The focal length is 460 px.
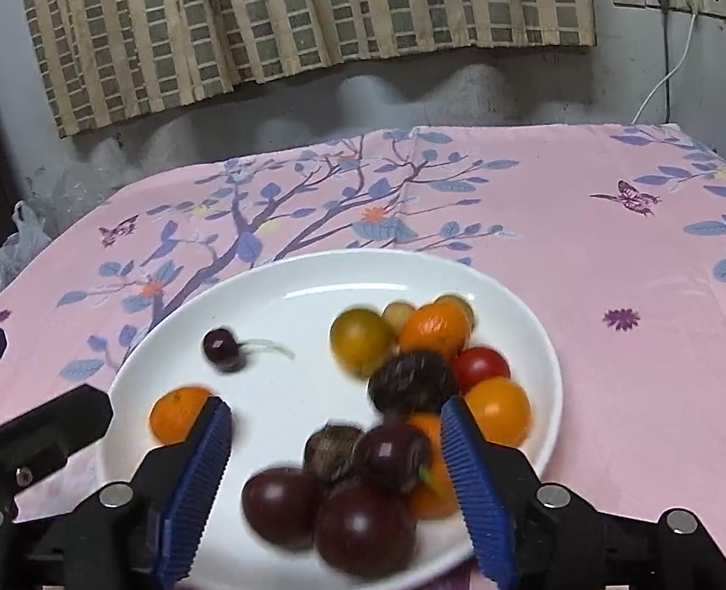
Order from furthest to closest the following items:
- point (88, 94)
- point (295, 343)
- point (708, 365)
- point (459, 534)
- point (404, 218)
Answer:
1. point (88, 94)
2. point (404, 218)
3. point (295, 343)
4. point (708, 365)
5. point (459, 534)

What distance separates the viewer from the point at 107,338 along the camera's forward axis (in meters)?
0.358

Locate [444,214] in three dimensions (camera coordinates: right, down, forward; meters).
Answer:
(0.078, -0.076, 0.428)

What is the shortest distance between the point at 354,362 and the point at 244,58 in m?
0.904

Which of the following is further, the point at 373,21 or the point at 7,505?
the point at 373,21

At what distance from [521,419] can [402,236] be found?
0.238m

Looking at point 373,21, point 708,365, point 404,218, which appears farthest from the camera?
point 373,21

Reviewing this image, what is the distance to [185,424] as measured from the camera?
0.722ft

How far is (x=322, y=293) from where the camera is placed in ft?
1.105

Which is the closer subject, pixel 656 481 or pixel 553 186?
pixel 656 481

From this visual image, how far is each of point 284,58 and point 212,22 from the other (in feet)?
0.574

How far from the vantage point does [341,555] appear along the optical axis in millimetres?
150

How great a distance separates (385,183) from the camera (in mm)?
503

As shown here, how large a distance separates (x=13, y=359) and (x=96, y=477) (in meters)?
0.214

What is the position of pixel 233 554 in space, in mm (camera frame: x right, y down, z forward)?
(-58, 120, 183)

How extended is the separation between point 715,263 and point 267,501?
0.349m

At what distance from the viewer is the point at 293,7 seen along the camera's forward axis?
81.1 centimetres

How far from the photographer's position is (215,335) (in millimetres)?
286

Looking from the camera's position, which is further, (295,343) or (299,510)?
(295,343)

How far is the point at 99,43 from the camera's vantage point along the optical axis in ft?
3.047

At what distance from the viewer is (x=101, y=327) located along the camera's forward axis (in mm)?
373

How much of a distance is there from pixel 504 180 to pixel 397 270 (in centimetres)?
22.2

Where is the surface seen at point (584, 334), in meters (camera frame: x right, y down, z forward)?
(0.142, 0.025, 0.269)
